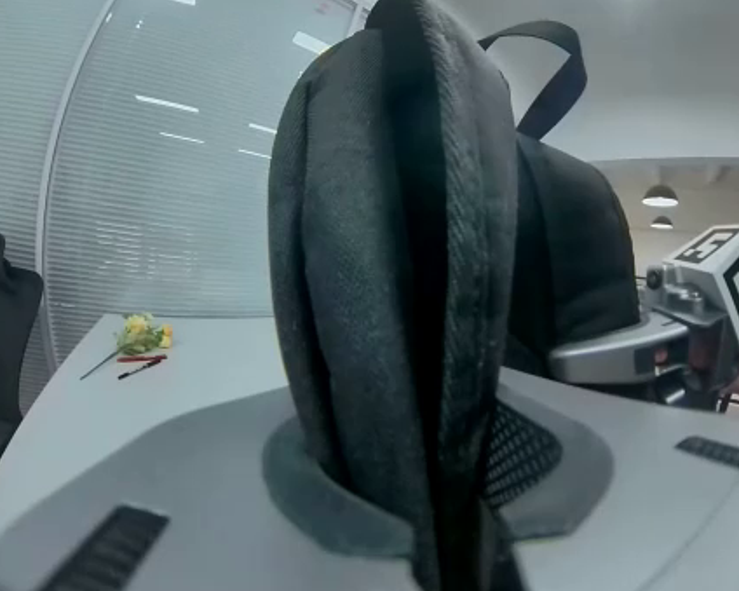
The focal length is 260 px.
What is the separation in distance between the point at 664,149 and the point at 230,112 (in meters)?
3.071

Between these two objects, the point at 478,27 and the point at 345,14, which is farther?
the point at 478,27

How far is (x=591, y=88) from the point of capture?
1.447 m

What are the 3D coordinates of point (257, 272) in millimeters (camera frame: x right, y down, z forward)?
(-489, -86, 1143)

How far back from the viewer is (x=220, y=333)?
38.00 inches

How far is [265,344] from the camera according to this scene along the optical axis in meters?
0.949

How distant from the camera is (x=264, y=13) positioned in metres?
0.751

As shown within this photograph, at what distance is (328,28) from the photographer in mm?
899

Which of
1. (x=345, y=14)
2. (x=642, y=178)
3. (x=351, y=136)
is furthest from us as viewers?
(x=642, y=178)

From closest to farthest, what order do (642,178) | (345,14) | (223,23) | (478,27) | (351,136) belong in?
1. (351,136)
2. (223,23)
3. (345,14)
4. (478,27)
5. (642,178)

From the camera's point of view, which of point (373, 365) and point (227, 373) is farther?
point (227, 373)

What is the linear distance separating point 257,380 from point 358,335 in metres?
0.753

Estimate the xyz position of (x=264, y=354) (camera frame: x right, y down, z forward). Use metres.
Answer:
(-0.340, 0.196, 0.866)

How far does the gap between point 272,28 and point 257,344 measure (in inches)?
51.80

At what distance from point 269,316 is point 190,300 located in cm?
33.8

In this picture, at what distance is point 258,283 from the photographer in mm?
1157

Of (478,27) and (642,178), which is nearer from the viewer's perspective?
(478,27)

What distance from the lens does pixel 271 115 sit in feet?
3.133

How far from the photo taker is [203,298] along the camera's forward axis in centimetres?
105.7

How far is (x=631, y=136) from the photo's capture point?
131.9 centimetres

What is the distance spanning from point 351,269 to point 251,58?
1333 millimetres

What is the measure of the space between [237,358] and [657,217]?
6593 mm

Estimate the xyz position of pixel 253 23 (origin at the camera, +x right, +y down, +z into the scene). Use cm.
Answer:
(-58.6, -111.5, 75.5)
